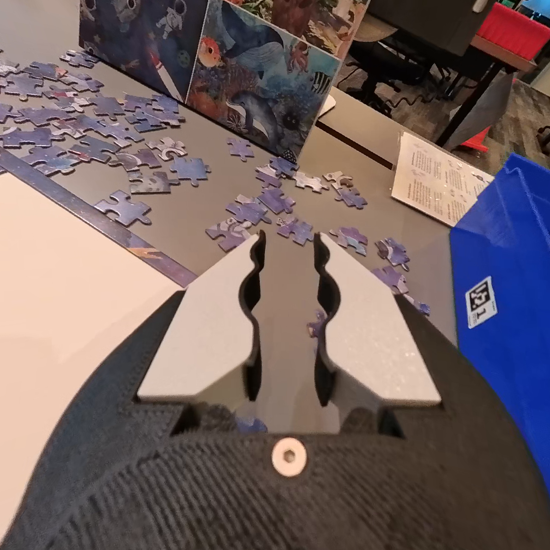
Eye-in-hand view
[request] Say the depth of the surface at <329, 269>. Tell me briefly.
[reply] Roughly 10.4 cm from the viewpoint.
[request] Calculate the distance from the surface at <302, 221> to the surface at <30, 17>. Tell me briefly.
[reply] About 44.0 cm.
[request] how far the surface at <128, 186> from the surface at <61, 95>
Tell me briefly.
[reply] Best guess: 14.4 cm.
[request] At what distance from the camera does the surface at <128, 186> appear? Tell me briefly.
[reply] 24.9 cm from the camera.
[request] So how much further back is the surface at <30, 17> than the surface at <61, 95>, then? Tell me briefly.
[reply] Roughly 7.0 cm.
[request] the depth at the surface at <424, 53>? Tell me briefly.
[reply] About 143.9 cm from the camera.
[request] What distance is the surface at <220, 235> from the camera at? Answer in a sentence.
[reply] It's roughly 24.4 cm from the lens.
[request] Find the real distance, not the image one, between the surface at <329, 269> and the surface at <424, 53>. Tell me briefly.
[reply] Looks like 197.6 cm.
